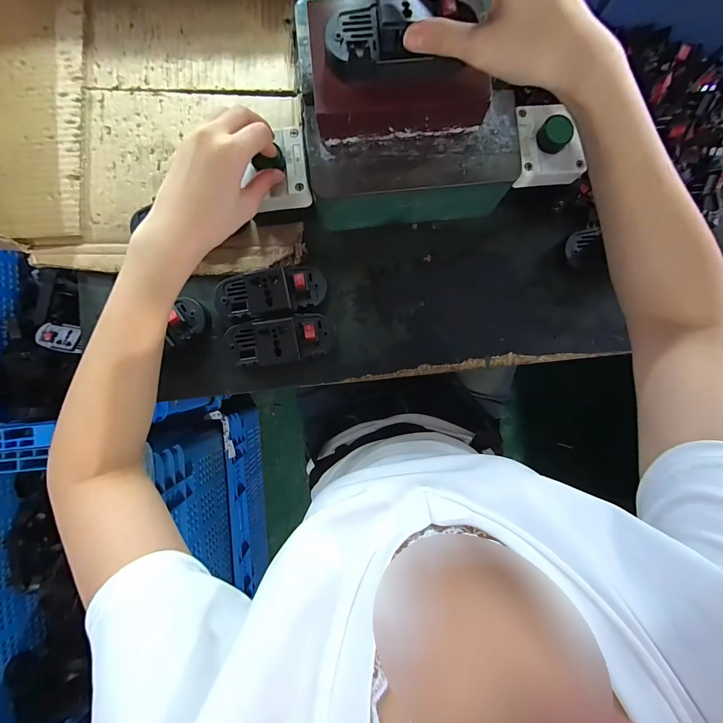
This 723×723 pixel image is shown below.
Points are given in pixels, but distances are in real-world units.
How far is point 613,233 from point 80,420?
443 mm

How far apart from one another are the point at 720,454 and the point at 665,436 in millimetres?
43

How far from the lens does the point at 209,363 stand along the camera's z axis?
0.349 meters

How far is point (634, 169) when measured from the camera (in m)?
0.212

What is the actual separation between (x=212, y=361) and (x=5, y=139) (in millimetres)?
311

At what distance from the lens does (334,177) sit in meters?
0.293

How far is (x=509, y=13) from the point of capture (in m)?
0.200

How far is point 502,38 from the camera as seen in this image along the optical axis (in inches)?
8.24

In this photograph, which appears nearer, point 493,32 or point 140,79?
point 493,32

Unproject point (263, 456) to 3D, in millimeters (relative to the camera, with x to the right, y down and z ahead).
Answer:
(-323, 315, 1071)

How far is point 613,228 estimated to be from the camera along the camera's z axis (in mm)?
253

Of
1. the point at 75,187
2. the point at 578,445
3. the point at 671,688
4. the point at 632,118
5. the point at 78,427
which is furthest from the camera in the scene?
the point at 578,445

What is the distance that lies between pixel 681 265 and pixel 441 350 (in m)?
0.195

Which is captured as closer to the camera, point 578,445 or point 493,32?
point 493,32

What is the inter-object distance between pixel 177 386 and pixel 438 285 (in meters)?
0.298

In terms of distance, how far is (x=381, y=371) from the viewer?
354mm

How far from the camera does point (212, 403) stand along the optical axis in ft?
2.550

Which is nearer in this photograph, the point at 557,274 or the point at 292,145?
the point at 292,145

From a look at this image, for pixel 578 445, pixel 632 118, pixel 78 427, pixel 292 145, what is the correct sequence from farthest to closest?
pixel 578 445
pixel 292 145
pixel 78 427
pixel 632 118

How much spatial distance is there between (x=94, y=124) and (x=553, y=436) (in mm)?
1112

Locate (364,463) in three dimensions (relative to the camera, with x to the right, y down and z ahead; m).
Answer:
(0.004, 0.116, 0.370)

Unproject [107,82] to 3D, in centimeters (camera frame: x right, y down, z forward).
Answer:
(-27.3, -30.0, 34.9)

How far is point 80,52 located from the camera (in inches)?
13.59
